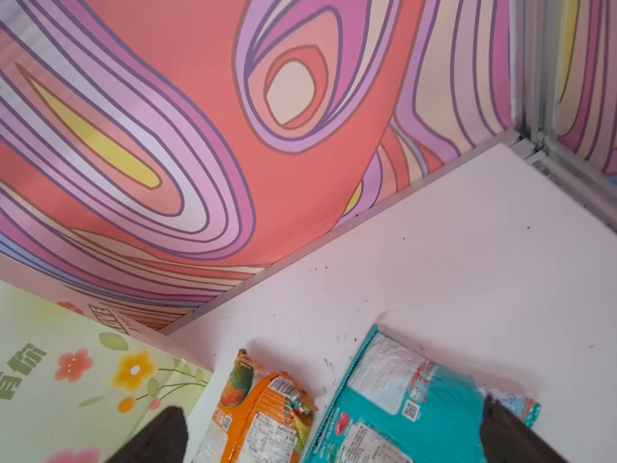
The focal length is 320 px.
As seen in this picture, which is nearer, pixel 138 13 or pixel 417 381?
pixel 417 381

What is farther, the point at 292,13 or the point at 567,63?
the point at 567,63

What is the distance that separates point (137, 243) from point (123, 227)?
0.096 ft

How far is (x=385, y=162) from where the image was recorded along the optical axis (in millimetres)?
430

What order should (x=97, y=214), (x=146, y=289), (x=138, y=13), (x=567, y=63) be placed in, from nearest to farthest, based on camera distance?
(x=138, y=13) < (x=567, y=63) < (x=97, y=214) < (x=146, y=289)

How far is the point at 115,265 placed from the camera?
0.461 meters

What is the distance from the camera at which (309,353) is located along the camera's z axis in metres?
0.362

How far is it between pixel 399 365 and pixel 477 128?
1.054 feet

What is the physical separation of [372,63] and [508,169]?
7.90 inches

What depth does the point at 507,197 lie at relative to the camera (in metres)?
0.350

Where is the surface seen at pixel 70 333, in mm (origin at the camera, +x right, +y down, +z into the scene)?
(-211, 86, 293)

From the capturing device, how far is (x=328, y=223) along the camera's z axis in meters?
0.476

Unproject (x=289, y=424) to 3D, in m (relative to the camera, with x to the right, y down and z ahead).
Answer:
(-0.017, 0.172, 0.296)

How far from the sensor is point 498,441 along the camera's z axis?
0.081 metres

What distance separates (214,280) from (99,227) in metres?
0.166

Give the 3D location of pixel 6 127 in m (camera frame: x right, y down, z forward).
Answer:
(-0.299, -0.097, 0.338)

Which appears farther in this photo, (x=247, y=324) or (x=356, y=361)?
(x=247, y=324)

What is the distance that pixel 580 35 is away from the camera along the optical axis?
1.010 ft

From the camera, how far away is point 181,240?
0.455 m

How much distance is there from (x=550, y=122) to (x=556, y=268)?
21.3 centimetres

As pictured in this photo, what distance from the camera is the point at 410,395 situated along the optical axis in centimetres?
25.7

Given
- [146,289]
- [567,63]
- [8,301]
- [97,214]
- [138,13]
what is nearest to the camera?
[8,301]

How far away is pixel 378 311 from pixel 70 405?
30.9 centimetres
